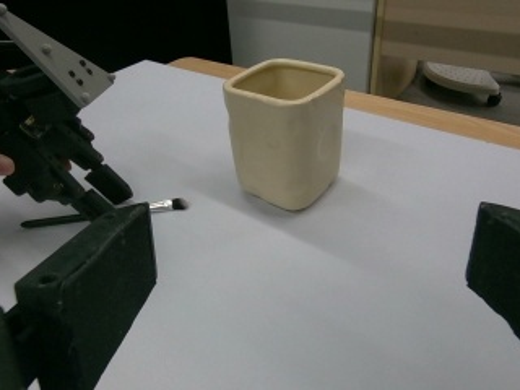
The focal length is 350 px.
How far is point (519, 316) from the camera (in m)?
0.080
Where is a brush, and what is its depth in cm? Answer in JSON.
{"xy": [166, 205], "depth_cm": 33.6}
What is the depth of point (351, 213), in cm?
31.3
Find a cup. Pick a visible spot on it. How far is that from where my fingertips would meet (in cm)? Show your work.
Where the fingertips would meet: pixel (306, 215), depth ≈ 11.2 cm
Cup: pixel (288, 132), depth ≈ 25.9 cm
Ahead = object depth − fingertip depth = 25.9 − 11.2 = 14.7 cm
Right of the fingertips ≈ -0.2 cm
Down from the fingertips ≈ -5.2 cm
Total distance = √(ahead² + right² + down²) = √(14.7² + (-0.2)² + (-5.2)²) = 15.6 cm
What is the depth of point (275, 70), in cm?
32.0
